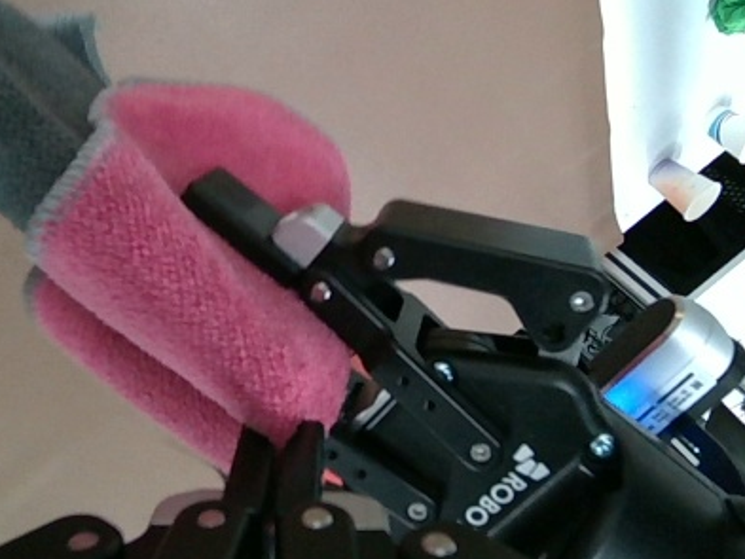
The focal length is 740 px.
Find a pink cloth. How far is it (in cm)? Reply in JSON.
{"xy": [218, 351], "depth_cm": 15.0}
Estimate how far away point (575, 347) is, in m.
0.192
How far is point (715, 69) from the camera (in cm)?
110.1
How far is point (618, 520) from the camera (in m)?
0.180
